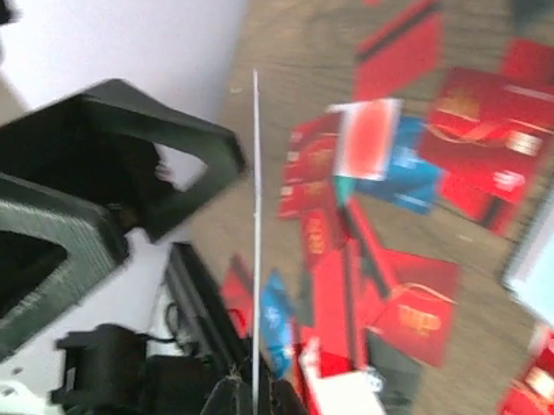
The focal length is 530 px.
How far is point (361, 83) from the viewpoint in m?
0.391

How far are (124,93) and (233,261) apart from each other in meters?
0.375

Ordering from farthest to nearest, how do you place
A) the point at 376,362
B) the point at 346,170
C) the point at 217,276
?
the point at 217,276
the point at 346,170
the point at 376,362

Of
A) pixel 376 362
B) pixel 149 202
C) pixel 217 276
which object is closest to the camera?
pixel 149 202

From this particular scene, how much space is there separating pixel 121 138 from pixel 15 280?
0.063 metres

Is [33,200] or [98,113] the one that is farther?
[98,113]

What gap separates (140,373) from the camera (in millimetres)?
478

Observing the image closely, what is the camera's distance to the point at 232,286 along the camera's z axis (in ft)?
1.788

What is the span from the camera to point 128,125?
182 mm

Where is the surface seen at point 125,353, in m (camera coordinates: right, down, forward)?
(-0.138, 0.132, 0.472)

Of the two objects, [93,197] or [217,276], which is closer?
[93,197]

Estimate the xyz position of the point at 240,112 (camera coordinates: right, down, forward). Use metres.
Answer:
(-0.044, -0.111, 0.622)

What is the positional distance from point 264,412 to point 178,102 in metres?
0.702

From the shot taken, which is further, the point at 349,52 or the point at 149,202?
the point at 349,52

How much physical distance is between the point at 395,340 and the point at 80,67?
0.561 metres

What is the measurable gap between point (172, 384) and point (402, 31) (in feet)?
1.186

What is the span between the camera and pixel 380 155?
0.352 m

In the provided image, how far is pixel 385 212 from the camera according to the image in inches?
13.20

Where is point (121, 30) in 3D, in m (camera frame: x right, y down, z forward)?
(-0.204, -0.232, 0.688)

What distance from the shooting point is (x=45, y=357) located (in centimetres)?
45.1

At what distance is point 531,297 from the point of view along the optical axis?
21.6 cm

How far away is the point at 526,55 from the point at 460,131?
4.8cm

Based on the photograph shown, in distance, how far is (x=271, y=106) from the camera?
537mm
